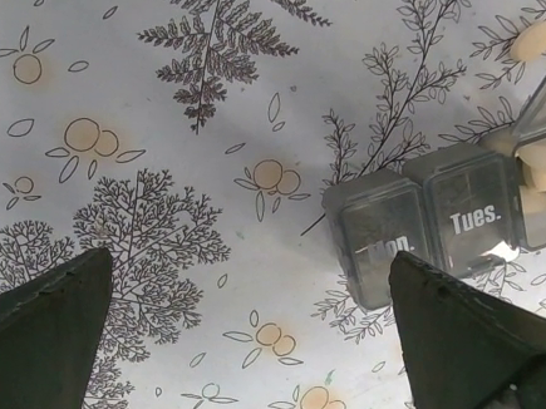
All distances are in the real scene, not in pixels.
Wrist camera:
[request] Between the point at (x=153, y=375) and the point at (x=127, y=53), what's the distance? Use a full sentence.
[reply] The point at (x=153, y=375) and the point at (x=127, y=53) are 11.4 centimeters apart.
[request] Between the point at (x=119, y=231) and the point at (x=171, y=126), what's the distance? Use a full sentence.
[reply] The point at (x=119, y=231) and the point at (x=171, y=126) are 3.9 centimeters apart.
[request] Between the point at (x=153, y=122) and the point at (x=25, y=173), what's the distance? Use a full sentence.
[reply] The point at (x=153, y=122) and the point at (x=25, y=173) are 4.3 centimeters apart.
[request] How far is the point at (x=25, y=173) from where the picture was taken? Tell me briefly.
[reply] The depth of the point at (x=25, y=173) is 14.9 centimeters.
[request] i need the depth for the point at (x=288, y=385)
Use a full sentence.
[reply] The estimated depth of the point at (x=288, y=385) from the camera is 19.1 centimeters.
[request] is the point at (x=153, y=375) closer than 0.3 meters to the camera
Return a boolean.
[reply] true
